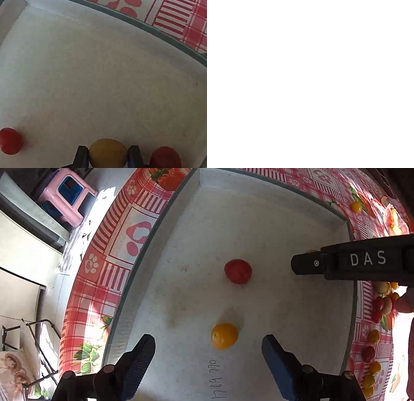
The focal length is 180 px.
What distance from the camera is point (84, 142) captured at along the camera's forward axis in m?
0.130

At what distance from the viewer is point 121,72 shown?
133mm

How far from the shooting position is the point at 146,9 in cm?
14.1

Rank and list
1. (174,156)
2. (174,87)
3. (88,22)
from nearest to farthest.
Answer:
(174,156), (174,87), (88,22)

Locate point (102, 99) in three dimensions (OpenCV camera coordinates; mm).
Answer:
(-1, 12, 133)

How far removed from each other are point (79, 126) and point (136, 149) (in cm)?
4.7

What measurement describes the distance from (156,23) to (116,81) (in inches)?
2.26

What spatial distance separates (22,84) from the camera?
0.153 metres

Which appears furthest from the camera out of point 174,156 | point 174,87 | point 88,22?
point 88,22

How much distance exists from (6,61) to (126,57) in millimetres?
115

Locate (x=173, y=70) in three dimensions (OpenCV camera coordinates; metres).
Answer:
(0.049, -0.010, 0.122)

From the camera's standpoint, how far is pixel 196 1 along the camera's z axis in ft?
0.432

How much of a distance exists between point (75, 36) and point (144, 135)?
3.74 inches

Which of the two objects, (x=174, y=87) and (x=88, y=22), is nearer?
(x=174, y=87)

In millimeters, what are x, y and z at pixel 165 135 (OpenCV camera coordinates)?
(43, 34, 117)

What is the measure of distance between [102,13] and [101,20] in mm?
10

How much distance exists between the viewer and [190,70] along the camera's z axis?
4.33 inches

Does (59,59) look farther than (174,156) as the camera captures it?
Yes

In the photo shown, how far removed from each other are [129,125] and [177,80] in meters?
0.046

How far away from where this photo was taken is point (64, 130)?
13.5 cm

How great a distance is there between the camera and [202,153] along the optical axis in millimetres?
91

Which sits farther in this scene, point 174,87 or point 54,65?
point 54,65

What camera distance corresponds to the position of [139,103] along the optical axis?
0.126 meters
